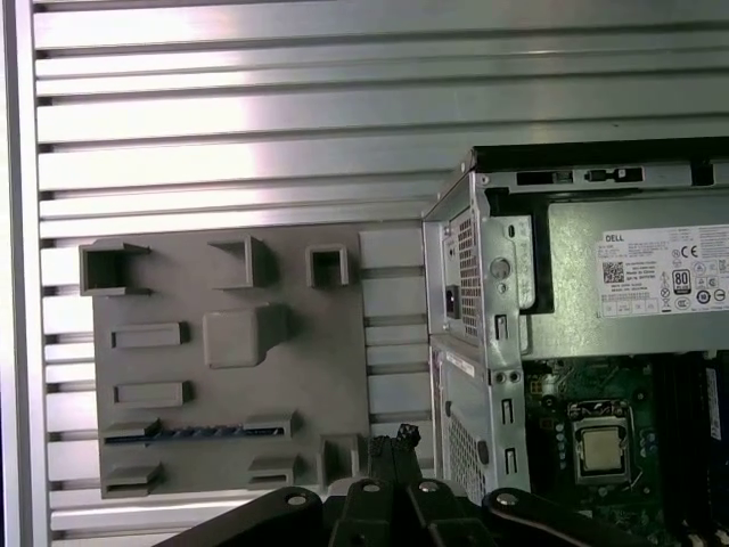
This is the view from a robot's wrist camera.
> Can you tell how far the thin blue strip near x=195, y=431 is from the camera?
35.2cm
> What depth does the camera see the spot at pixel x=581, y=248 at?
21.8cm
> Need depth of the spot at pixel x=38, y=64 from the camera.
37.4cm
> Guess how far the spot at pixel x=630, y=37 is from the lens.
38.2cm
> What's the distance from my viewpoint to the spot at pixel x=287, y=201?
37.4cm
